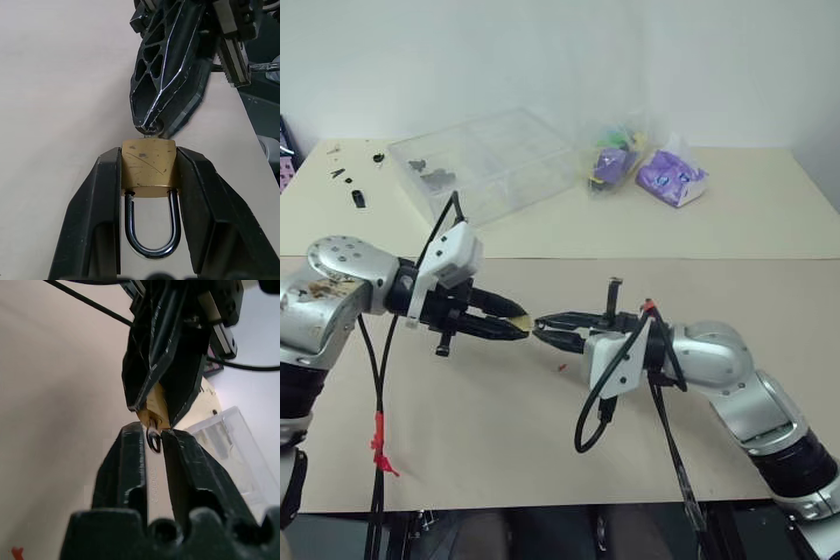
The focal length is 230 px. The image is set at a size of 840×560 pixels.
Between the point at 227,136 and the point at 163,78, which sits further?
the point at 227,136

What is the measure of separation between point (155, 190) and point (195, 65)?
5.6 cm

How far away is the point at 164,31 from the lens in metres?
0.102

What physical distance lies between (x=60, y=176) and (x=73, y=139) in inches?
1.68

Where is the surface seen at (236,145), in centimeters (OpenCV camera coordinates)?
(10.2, 0.6, 24.8)

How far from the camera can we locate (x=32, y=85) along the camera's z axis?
27.2 cm

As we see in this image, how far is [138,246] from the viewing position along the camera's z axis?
75 millimetres

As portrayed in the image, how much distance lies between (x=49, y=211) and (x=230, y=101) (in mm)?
238

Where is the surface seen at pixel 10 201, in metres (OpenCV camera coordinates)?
(-0.111, 0.053, 0.191)

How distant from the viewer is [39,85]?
273 mm

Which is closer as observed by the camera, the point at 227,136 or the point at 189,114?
the point at 189,114

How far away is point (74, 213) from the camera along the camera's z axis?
62 mm

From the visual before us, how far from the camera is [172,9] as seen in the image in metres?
0.101

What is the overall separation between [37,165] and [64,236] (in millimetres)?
174

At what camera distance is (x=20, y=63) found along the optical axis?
295mm

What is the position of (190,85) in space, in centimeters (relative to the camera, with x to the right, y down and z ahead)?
(2.2, -2.4, 10.0)

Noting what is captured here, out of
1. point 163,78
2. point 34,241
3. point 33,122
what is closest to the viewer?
point 163,78

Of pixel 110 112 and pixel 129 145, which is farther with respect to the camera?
pixel 110 112

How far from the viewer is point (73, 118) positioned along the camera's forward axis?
0.248 meters

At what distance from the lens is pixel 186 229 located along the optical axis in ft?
0.267

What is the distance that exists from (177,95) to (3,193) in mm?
180

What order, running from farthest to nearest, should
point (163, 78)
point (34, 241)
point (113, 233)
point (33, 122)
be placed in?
point (33, 122) → point (34, 241) → point (163, 78) → point (113, 233)
